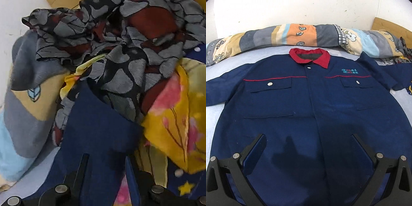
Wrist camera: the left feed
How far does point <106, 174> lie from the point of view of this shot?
153 millimeters
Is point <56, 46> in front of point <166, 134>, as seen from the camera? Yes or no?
no
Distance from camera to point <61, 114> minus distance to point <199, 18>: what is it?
108 millimeters
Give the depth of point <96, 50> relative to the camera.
266 millimeters
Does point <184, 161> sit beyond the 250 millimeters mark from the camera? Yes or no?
no
